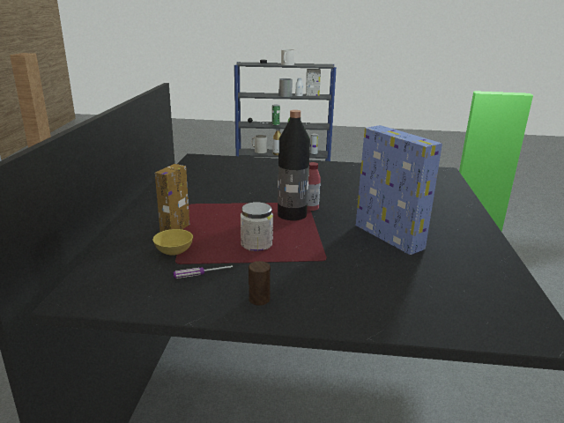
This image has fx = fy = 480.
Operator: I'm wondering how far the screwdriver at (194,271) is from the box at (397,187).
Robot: 0.54 meters
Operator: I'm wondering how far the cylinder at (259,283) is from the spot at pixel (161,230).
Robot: 0.43 meters
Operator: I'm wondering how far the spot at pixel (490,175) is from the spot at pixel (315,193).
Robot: 1.37 meters
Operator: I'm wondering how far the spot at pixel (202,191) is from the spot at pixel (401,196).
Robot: 0.69 meters
